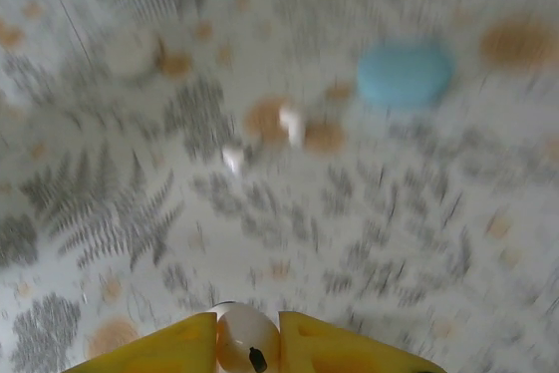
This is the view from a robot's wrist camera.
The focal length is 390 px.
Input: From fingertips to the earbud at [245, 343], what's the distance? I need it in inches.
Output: Looks like 0.5 inches.
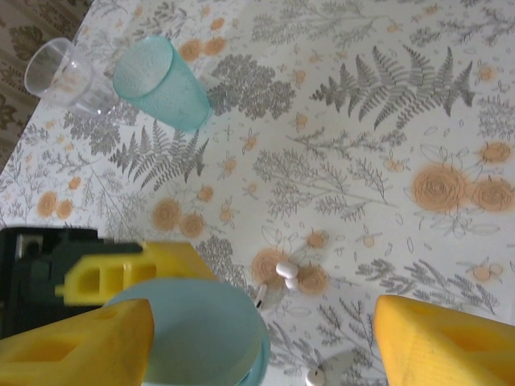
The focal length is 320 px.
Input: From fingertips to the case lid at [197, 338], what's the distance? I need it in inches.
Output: Looks like 0.9 inches.
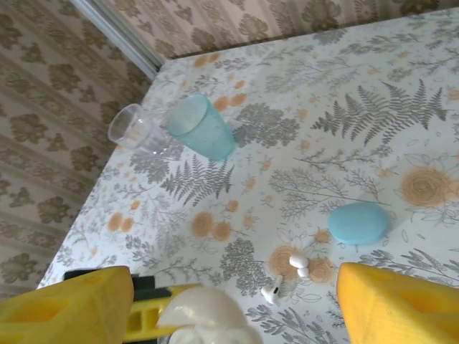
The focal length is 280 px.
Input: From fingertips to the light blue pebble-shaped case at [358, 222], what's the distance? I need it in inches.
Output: Looks like 9.3 inches.
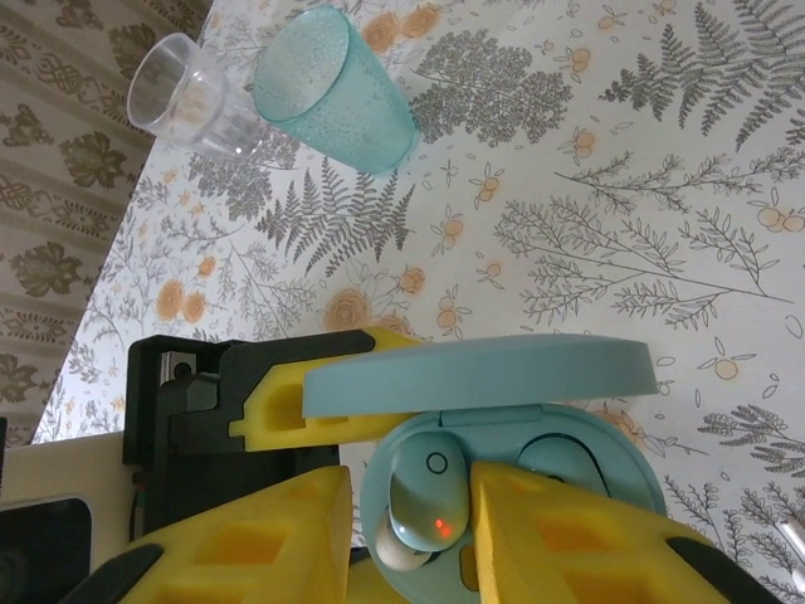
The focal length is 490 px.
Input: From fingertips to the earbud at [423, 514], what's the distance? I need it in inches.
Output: Looks like 0.2 inches.
